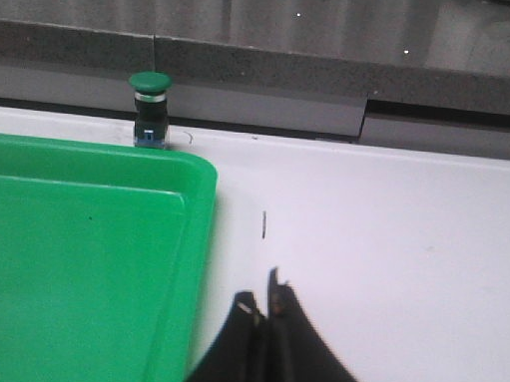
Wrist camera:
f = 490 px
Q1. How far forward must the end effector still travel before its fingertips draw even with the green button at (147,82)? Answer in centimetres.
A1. About 34.5 cm

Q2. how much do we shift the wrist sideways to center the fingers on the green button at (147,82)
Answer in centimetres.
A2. Left: 10.2 cm

